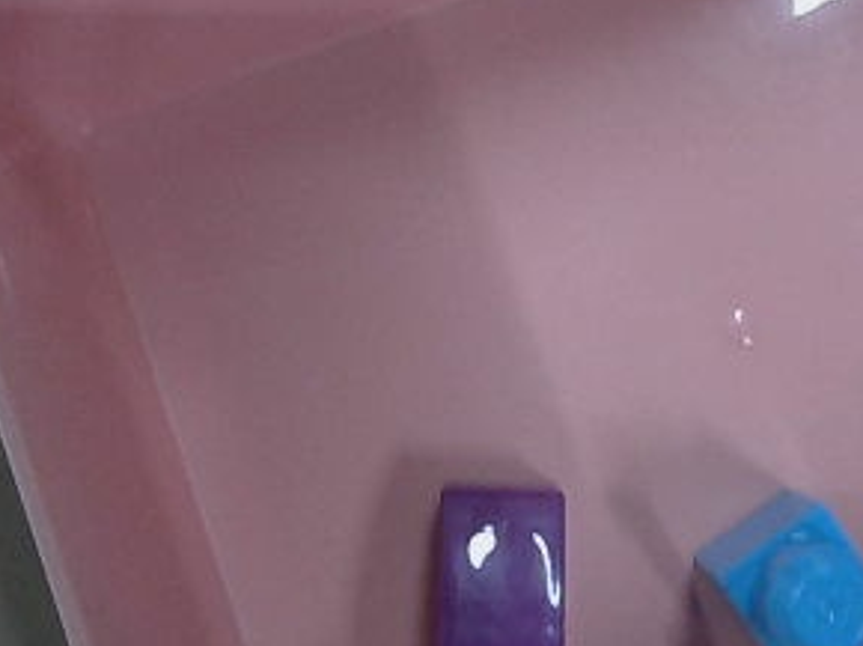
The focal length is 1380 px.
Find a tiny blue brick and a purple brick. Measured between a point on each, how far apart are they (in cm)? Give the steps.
Tiny blue brick: at (793, 576), depth ≈ 31.5 cm
Purple brick: at (501, 534), depth ≈ 35.0 cm
Gap across the image ≈ 6.6 cm
Depth gap = 35.0 − 31.5 = 3.5 cm
Distance = √(gap across the image² + depth gap²) = √(6.6² + 3.5²) = 7.5 cm
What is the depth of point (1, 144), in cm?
32.1
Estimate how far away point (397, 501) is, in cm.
37.0
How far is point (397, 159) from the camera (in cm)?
37.8
